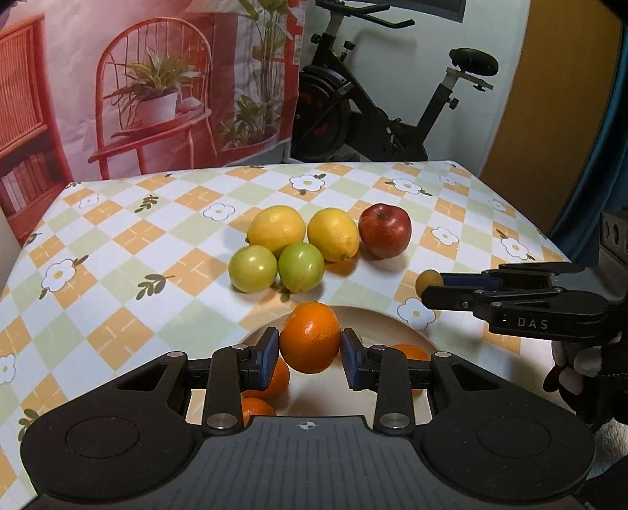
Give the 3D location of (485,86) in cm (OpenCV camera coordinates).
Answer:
(69.7, -70.0, 83.3)

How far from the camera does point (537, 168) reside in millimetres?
663

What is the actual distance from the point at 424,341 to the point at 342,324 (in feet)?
0.248

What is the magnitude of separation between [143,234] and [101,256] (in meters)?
0.064

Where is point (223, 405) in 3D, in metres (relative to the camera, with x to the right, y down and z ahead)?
(-0.021, 0.035, 0.064)

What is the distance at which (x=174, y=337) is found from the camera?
24.2 centimetres

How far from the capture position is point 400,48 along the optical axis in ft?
3.656

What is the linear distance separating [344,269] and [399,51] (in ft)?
4.596

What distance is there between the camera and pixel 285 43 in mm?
955

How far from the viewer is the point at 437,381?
3.19 inches

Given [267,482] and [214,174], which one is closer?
[267,482]

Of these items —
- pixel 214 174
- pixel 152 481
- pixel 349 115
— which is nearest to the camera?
pixel 152 481

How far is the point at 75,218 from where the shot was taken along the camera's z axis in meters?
0.349

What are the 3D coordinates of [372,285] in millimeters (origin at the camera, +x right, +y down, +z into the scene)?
(70, 22, 312)

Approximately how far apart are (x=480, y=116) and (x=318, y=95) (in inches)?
31.22

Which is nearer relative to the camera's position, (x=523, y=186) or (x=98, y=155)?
(x=98, y=155)

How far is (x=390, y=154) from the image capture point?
123.7 cm

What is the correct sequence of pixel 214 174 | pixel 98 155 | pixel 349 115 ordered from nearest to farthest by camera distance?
1. pixel 214 174
2. pixel 98 155
3. pixel 349 115

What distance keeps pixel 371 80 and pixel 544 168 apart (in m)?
1.017

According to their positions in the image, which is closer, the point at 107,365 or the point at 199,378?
the point at 199,378

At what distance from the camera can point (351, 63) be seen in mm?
1301

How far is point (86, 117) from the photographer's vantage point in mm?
510

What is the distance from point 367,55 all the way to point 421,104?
0.384 metres
